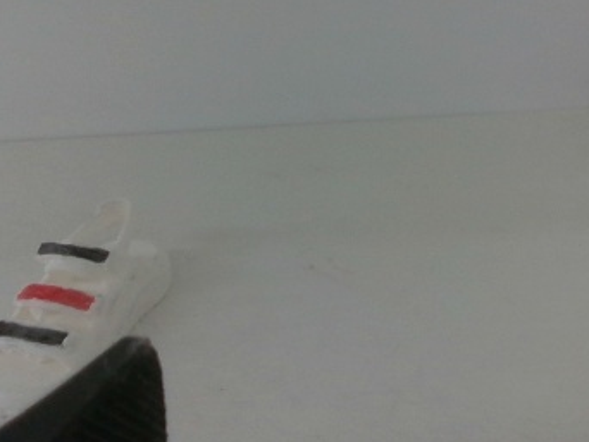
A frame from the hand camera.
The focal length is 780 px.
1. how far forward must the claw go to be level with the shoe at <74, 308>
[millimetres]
Close to 234 mm.
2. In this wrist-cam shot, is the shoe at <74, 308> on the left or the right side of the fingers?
Pretty sure it's left.
